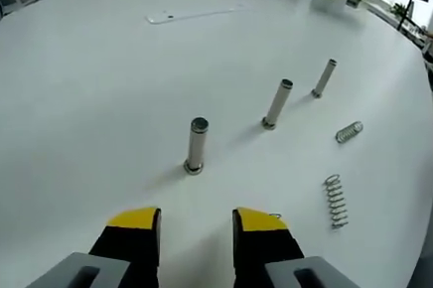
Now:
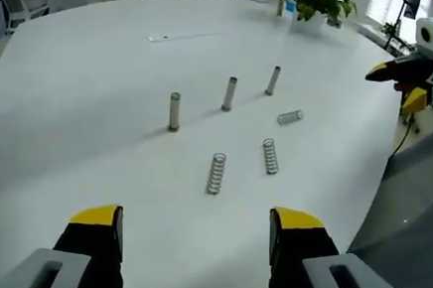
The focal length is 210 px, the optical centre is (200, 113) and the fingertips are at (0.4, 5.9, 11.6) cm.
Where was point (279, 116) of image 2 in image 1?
[338, 133]
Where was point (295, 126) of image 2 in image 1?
[356, 146]
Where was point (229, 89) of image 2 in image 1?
[279, 98]
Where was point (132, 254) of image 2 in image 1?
out of view
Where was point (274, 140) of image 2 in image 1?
[340, 176]
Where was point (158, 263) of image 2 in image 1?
out of view
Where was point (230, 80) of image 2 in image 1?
[281, 86]
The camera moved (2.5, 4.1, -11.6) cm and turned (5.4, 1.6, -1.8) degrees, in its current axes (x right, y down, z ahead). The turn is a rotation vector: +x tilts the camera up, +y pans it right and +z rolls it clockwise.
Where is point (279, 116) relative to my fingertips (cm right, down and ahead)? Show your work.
Same point in image 1: (338, 133)
Lens distortion: too large to triangulate
Depth by eye ≈ 32.6 cm
Right of the camera ≈ 12.8 cm
Down from the camera ≈ 0.5 cm
Offset = (right, down, depth) - fingertips = (12.8, 0.5, 32.6) - (0.4, 5.9, 11.6) = (12.4, -5.4, 21.0) cm
Would closing now pinch that exact spot? no
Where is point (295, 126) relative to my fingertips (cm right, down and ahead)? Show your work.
Same point in image 1: (356, 146)
Lens distortion: too large to triangulate
Depth by eye ≈ 32.6 cm
Right of the camera ≈ 15.8 cm
Down from the camera ≈ 2.1 cm
Offset = (right, down, depth) - fingertips = (15.8, 2.1, 32.6) - (0.4, 5.9, 11.6) = (15.4, -3.8, 21.0) cm
Would closing now pinch that exact spot? no
